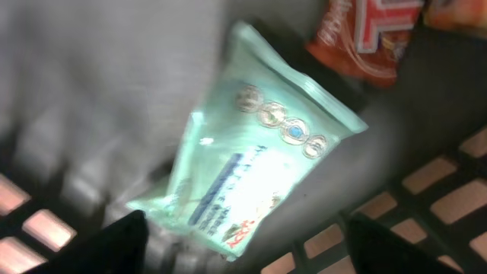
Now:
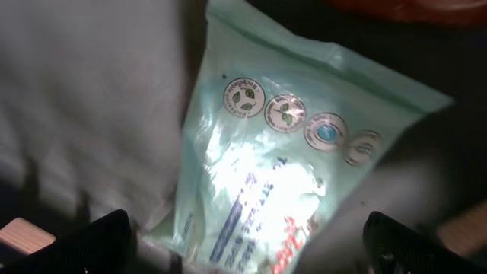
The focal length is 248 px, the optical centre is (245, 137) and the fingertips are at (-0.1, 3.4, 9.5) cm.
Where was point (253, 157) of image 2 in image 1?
[241, 141]
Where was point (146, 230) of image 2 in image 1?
[118, 204]
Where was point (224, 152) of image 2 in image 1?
[222, 135]
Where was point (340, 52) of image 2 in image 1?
[311, 83]
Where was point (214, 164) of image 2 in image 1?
[212, 143]
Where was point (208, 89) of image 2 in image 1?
[226, 88]
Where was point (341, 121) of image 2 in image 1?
[305, 126]
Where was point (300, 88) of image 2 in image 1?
[285, 100]
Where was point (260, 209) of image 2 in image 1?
[236, 183]
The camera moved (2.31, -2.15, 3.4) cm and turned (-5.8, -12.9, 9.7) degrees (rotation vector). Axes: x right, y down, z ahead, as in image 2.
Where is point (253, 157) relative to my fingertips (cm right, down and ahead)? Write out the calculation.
In image 1: (241, 141)
Lens distortion: small
Corrected for the turn = (241, 141) rotated by (5.8, 12.9, -9.7) degrees = (296, 111)
Parallax in y = 111 - 157 = -46 px
Pixels from centre = 111 - 137 = -26 px
Depth = (focal length * move down - pixels from centre * move ahead) / parallax = (248 * (-2.15) - (-26) * 3.4) / (-46) = (-533.2 - (-88.4)) / (-46) = -444.8 / (-46) = 9.7 cm
Right of the camera = (x - centre x) * depth / focal length = (253 - 245) * 9.7 / 248 = 0.3 cm
Down from the camera = (y - centre y) * depth / focal length = (157 - 137) * 9.7 / 248 = 0.8 cm
Offset = (right, down, depth) - fingertips = (0.3, 0.8, 9.7) - (-0.1, 3.4, 9.5) = (0.4, -2.6, 0.2) cm
Is that point where the fingertips would close? no
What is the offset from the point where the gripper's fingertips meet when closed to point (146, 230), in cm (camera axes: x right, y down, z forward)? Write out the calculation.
In image 1: (118, 204)
Lens distortion: small
Corrected for the turn = (118, 204) rotated by (5.8, 12.9, -9.7) degrees = (193, 187)
Parallax in x = 193 - 146 = 47 px
Pixels from centre = 193 - 245 = -52 px
Depth = (focal length * move right - pixels from centre * move ahead) / parallax = (248 * 2.31 - (-52) * 3.4) / 47 = (572.88 - (-176.8)) / 47 = 749.68 / 47 = 16.0 cm
Right of the camera = (x - centre x) * depth / focal length = (146 - 245) * 16.0 / 248 = -6.4 cm
Down from the camera = (y - centre y) * depth / focal length = (230 - 137) * 16.0 / 248 = 6.0 cm
Offset = (right, down, depth) - fingertips = (-6.4, 6.0, 16.0) - (-0.1, 3.4, 9.5) = (-6.3, 2.6, 6.5) cm
Is that point where the fingertips would close? no
